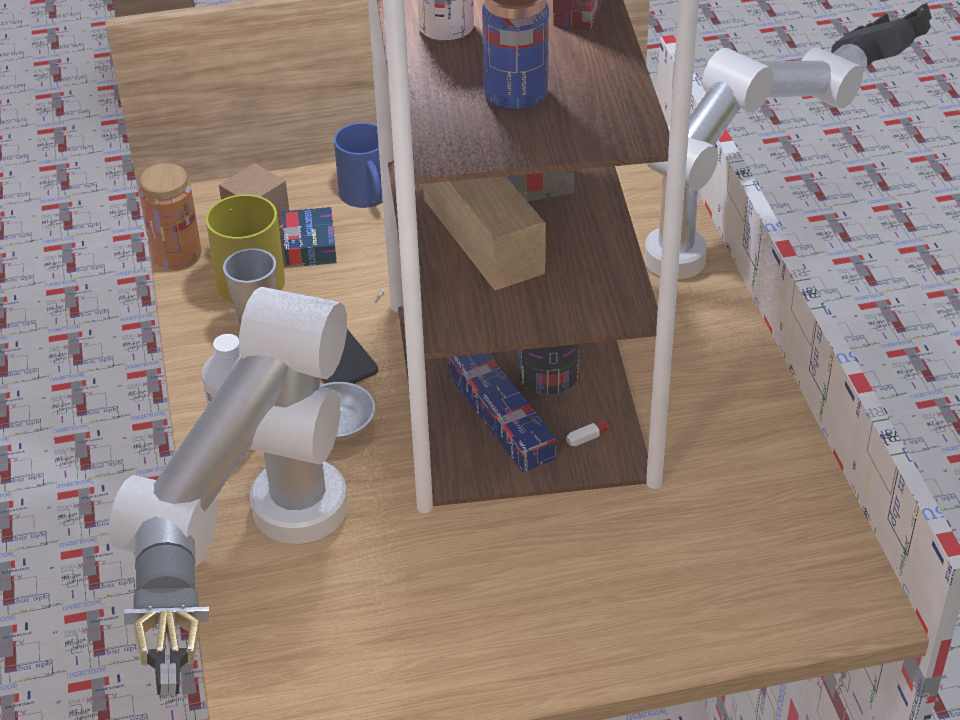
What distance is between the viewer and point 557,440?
2.072 meters

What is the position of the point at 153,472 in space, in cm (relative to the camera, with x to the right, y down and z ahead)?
(-62.5, 21.5, 330.2)

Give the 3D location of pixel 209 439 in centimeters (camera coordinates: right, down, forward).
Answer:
(-29.2, 8.6, 186.4)

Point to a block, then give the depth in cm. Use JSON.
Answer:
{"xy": [492, 227], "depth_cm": 188.0}

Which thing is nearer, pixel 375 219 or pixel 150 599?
pixel 150 599

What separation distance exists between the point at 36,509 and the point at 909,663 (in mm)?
1858

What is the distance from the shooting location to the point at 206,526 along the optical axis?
75.42 inches

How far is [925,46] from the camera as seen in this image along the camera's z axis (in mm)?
4326

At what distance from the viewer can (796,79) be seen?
2256mm

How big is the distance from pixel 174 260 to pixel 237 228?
98 millimetres

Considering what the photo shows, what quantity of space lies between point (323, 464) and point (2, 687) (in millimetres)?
1204

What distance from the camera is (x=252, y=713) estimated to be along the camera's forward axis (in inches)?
70.88

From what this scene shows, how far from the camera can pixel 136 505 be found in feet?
6.174

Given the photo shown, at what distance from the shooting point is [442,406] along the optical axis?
2118 millimetres

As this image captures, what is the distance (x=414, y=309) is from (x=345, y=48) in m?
0.859

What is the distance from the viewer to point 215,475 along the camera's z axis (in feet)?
6.156

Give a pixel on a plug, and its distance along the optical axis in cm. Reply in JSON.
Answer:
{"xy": [587, 433], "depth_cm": 206.0}

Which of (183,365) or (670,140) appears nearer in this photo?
(670,140)

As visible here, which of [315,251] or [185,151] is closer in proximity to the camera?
[315,251]
